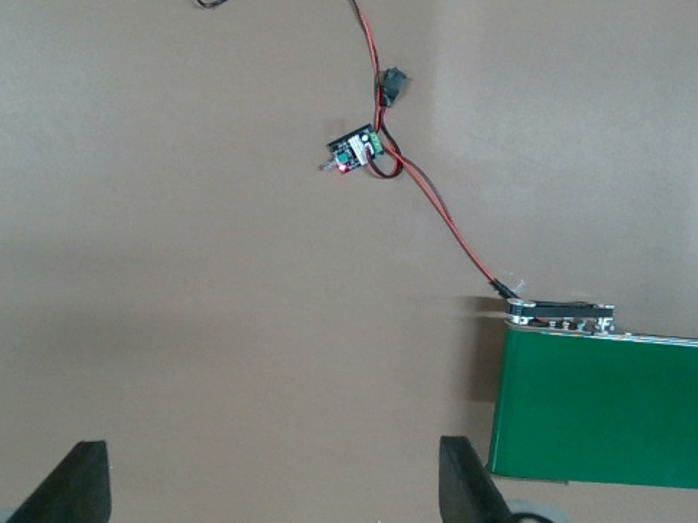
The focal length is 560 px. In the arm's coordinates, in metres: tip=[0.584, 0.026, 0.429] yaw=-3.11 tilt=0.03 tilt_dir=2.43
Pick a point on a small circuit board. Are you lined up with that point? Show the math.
Small circuit board: pixel (359, 154)
Spot straight below the gripper: (294, 253)
Gap right in the image ≈ 0.070 m
Gap up in the image ≈ 0.103 m
Image right, in the arm's axes = (cos(yaw), sin(yaw)) = (cos(-3.11), sin(-3.11)) = (-1.000, -0.032)
Image up, in the arm's axes = (-sin(yaw), cos(yaw)) = (0.032, -1.000)
Move = gap right × image right + gap up × image up = 0.070 × (-1.000, -0.032) + 0.103 × (0.032, -1.000) = (-0.067, -0.105) m
Target = tip + move = (0.584, 0.026) + (-0.067, -0.105) = (0.517, -0.079) m
Distance to move = √((-0.067)² + (-0.105)²) = 0.125 m
Lined up (within 0.02 m)? 0.125 ≥ 0.02, so no
